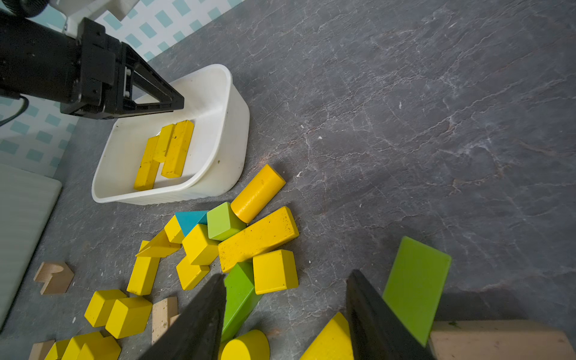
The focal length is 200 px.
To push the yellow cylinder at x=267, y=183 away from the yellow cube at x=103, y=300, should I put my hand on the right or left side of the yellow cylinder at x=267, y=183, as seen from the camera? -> left
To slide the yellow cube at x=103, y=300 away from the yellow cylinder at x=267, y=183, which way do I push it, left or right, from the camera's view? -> left
